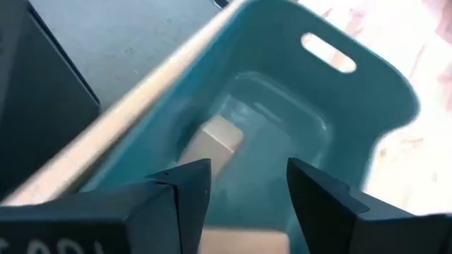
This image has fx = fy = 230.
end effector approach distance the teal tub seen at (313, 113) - 12 cm.
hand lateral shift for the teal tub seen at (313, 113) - Right 7 cm.
